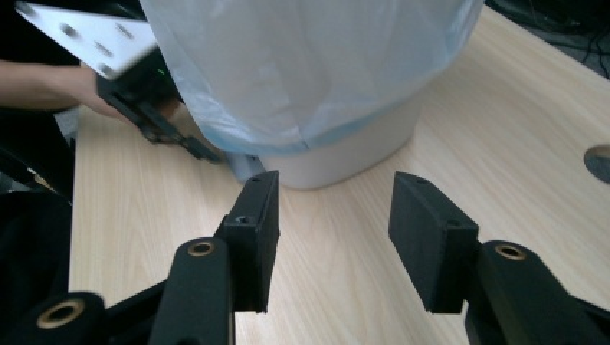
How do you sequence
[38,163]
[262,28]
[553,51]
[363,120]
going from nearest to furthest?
[262,28] < [363,120] < [553,51] < [38,163]

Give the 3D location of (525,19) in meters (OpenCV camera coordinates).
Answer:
(1.007, -0.700, 1.415)

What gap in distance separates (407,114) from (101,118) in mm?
406

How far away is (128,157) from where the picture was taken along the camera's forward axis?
1.258 ft

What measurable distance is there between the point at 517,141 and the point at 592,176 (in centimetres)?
6.6

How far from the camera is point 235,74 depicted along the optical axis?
17.5 cm

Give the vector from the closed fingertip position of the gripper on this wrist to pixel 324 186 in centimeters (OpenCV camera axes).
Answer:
(1.1, 0.7, 20.3)

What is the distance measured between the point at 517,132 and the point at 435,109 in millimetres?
85

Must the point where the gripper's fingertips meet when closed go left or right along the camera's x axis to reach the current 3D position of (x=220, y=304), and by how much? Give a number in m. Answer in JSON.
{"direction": "left", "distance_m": 0.023}

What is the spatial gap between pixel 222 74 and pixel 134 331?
146mm

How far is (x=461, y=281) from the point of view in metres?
0.07

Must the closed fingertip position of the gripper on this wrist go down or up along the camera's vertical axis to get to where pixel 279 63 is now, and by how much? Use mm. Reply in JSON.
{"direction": "up", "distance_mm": 66}

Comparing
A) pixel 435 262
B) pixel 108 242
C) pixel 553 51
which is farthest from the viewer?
pixel 553 51

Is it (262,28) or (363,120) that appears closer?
(262,28)

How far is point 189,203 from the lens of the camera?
332 millimetres

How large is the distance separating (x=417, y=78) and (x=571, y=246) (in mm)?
197

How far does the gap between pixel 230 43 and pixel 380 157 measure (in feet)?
0.66

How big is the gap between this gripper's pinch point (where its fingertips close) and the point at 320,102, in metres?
0.10

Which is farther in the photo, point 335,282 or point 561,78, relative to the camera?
point 561,78

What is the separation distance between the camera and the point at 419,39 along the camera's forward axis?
18.2 cm

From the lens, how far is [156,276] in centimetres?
29.2

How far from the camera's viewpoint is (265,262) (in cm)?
8.0

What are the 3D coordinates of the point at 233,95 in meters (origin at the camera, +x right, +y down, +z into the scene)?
(-0.044, -0.048, 0.193)

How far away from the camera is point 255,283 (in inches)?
2.95

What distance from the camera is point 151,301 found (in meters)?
0.06

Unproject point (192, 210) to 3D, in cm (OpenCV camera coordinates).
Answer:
(-11.8, 4.0, 32.7)

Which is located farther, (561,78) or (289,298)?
(561,78)
